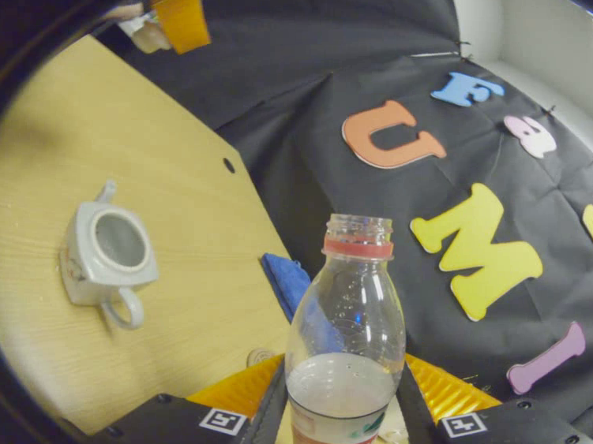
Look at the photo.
Q: What's the distance from my viewpoint to point 294,126 (millimetres)? No need to be exact.
A: 957
Q: how far away is point 553,316 from the camera in this shot
(Unit: millimetres) No need to be exact.
A: 387
Q: Point 254,170 is less than 440 millimetres from camera, true? Write 1 for yes and 0 for no.
A: 0
Q: For point 448,173 and point 434,408, whose distance to the camera is larger?
A: point 448,173
Q: Point 429,222 is how far from the camera (millimetres)? No need to be exact.
A: 654
Q: what is distance of point 447,261 to the camera
(Unit: millimetres) No need to be exact.
A: 589
Q: Kindly provide the distance between point 254,170 and point 434,408. (Unit: millimetres) No need to be exact.
A: 958
